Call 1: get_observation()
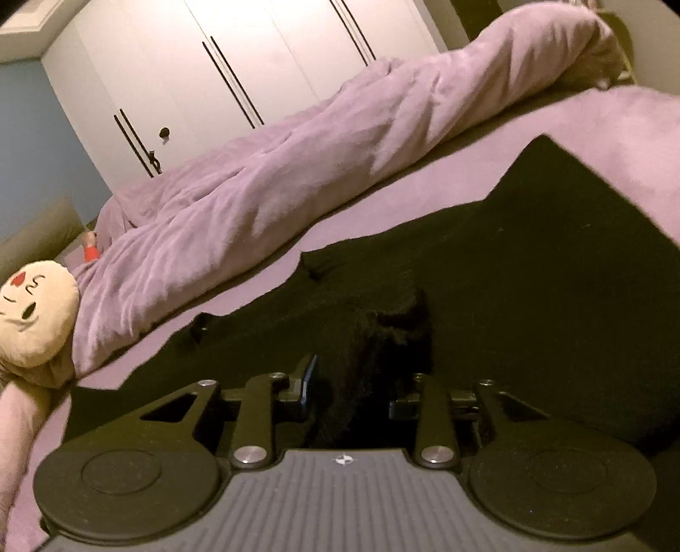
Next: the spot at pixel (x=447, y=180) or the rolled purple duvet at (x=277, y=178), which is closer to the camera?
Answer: The spot at pixel (x=447, y=180)
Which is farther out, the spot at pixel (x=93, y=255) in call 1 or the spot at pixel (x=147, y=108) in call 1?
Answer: The spot at pixel (x=147, y=108) in call 1
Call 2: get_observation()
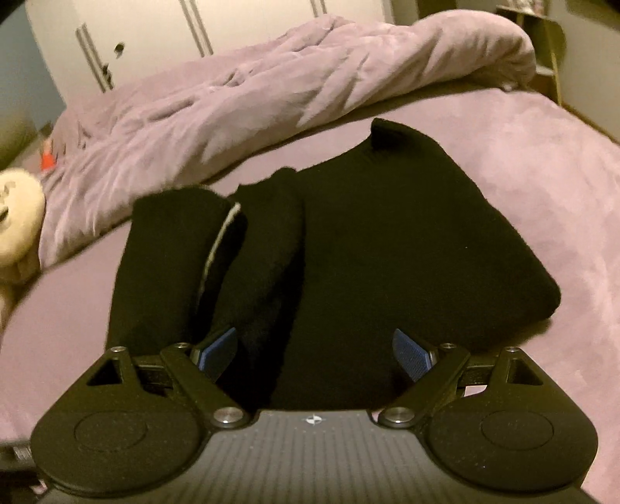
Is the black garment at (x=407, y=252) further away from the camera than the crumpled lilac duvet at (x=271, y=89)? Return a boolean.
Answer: False
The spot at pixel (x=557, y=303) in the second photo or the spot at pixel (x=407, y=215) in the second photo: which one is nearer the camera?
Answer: The spot at pixel (x=557, y=303) in the second photo
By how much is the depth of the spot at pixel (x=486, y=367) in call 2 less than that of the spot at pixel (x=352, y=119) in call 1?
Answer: 12.1 inches
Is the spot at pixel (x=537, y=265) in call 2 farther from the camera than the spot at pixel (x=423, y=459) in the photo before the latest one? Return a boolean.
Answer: True
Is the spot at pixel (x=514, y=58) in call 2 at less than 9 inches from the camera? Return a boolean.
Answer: False
